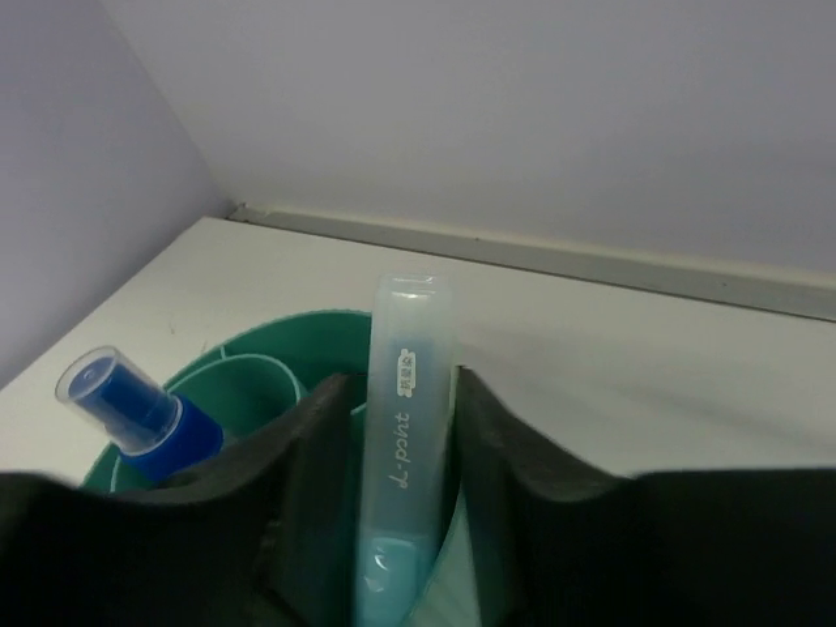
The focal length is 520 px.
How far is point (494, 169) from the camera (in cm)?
35.0
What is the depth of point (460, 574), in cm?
13.9
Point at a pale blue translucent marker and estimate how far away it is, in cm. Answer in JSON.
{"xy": [408, 405], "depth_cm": 13.5}
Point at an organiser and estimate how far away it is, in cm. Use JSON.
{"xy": [294, 341], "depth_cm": 22.6}
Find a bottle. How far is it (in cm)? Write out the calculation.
Pixel: (137, 418)
Edges: (115, 444), (160, 388)
Size in pixels = √((160 - 115)² + (444 - 388)²) = 72 px
Actual size ≈ 1.8 cm
Distance from the camera = focal length × actual size / size in pixels = 520 × 1.8 / 72 = 13.0 cm
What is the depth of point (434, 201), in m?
0.407
